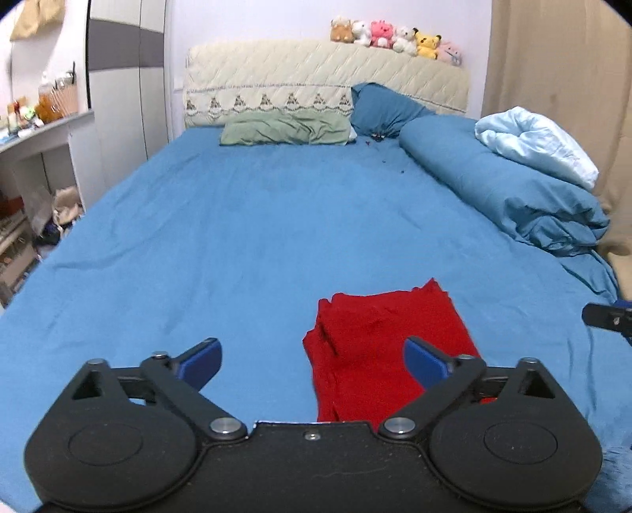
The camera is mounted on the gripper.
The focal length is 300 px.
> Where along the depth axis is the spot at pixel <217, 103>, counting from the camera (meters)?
1.404 m
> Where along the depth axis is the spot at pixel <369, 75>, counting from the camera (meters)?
1.384 m
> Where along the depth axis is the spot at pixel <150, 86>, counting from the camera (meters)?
1.159 m
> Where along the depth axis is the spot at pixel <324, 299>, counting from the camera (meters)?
0.442 m
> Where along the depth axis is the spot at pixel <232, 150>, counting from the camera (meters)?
1.118 m
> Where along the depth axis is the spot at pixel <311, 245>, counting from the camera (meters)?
0.574 m
